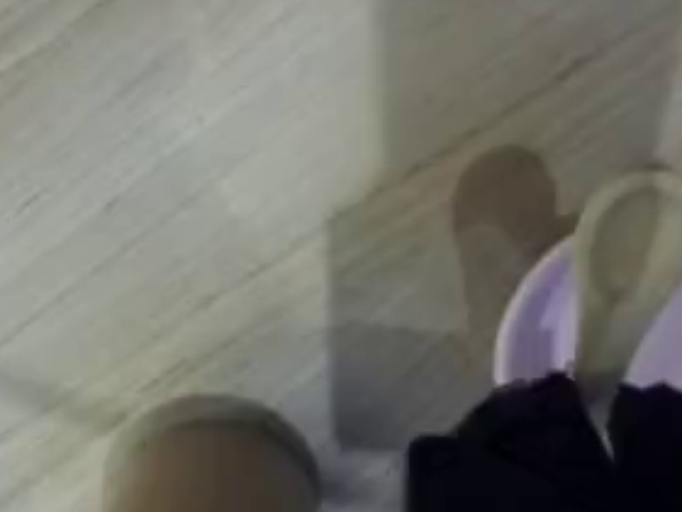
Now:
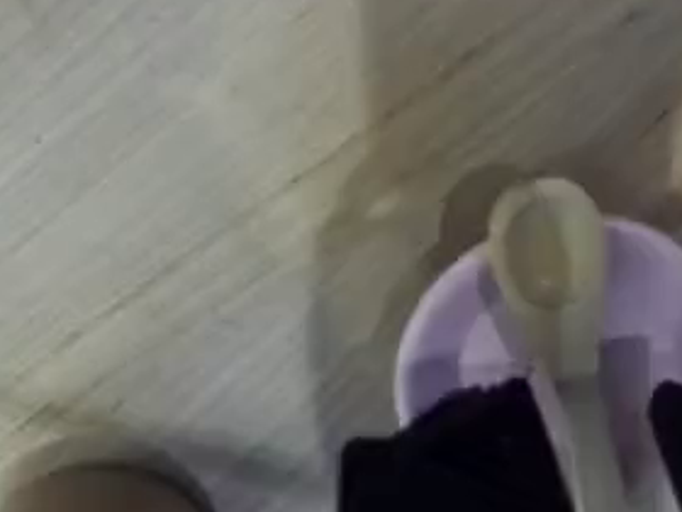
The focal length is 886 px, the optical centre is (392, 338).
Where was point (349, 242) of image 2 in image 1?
[459, 226]
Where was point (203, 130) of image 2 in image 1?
[341, 119]
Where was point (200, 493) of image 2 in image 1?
[305, 452]
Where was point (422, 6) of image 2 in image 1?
[540, 18]
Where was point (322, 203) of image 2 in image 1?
[438, 189]
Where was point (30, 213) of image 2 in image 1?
[183, 186]
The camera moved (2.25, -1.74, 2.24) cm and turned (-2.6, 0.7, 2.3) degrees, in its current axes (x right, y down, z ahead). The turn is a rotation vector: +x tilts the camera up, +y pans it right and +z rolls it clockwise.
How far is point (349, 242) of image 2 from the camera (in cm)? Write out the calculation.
Same point in image 1: (459, 226)
Lens distortion: small
Without the rotation = (459, 226) rotated by (2.6, -0.7, -2.3) degrees = (443, 183)
Parallax in x = 443 - 349 = 94 px
Pixels from centre = 443 - 392 = 51 px
Depth = (focal length · move right - pixels from centre · move ahead) / parallax = (886 · 2.25 - 51 · 2.24) / 94 = (1993.5 - 114.24) / 94 = 1879.26 / 94 = 20.0 cm
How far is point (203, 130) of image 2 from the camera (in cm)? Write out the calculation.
Same point in image 1: (341, 119)
Lens distortion: small
Without the rotation = (341, 119) rotated by (2.6, -0.7, -2.3) degrees = (320, 78)
Parallax in x = 320 - 203 = 117 px
Pixels from centre = 320 - 392 = -72 px
Depth = (focal length · move right - pixels from centre · move ahead) / parallax = (886 · 2.25 - (-72) · 2.24) / 117 = (1993.5 - (-161.28)) / 117 = 2154.78 / 117 = 18.4 cm
